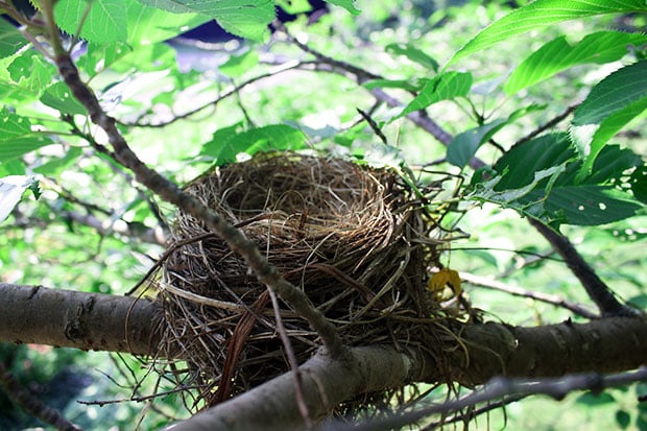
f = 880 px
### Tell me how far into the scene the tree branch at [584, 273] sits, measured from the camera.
42.9 cm

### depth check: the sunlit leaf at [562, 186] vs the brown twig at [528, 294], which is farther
the brown twig

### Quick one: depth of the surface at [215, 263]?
36.3 cm

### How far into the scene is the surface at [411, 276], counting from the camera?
37.0 cm

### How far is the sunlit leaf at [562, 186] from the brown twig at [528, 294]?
9.0 cm

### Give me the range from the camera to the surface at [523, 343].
38.9 cm

